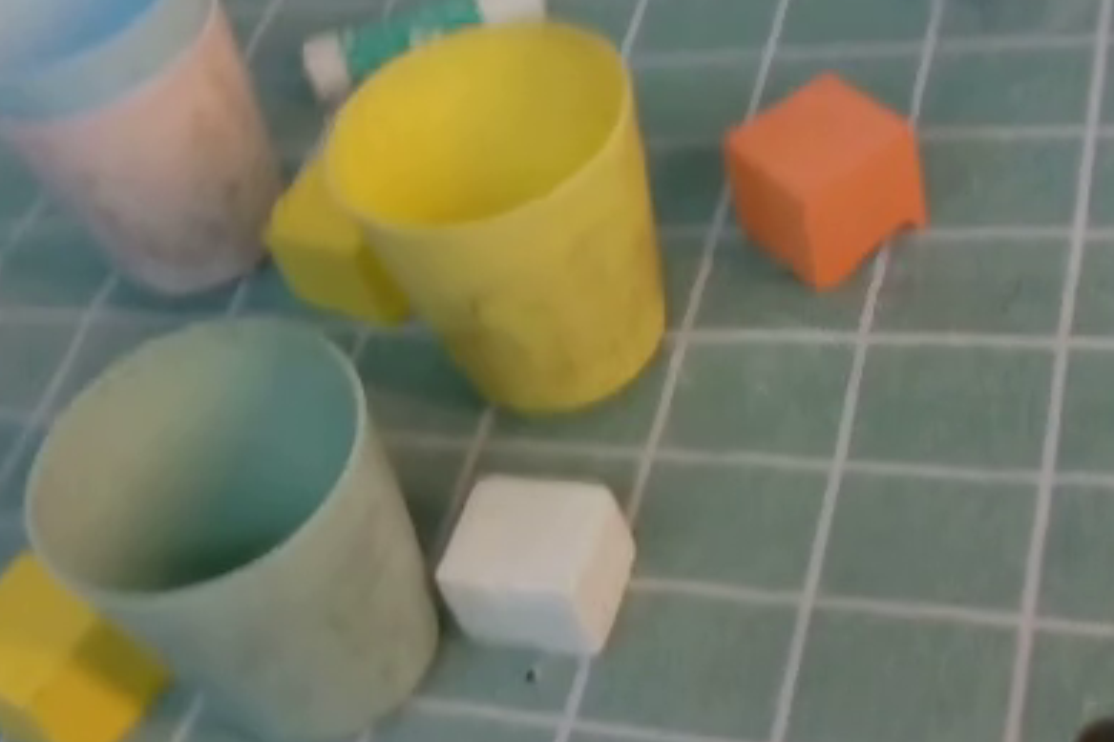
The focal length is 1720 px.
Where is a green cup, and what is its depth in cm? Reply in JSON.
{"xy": [216, 502], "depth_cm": 42.1}
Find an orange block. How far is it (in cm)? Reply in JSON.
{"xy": [823, 170], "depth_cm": 44.0}
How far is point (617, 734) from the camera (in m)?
0.392
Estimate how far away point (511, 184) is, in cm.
46.8
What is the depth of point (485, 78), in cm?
44.7
